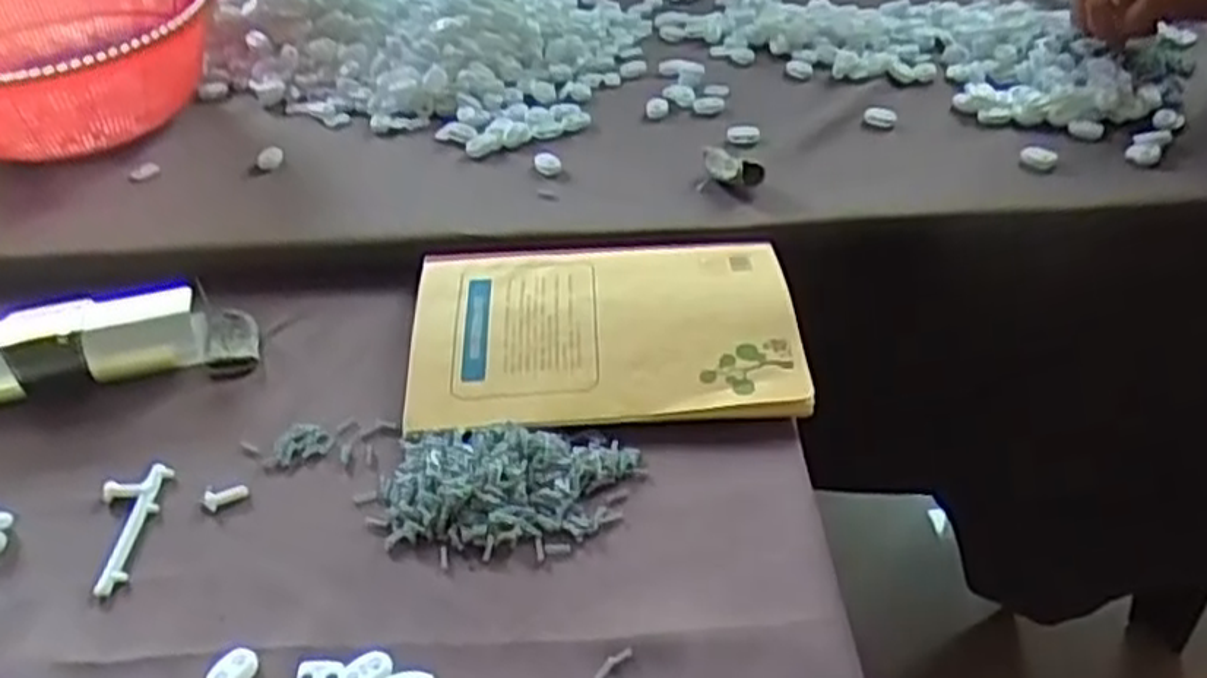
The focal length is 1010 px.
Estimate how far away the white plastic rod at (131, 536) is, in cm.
47.3
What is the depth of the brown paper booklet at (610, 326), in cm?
55.5
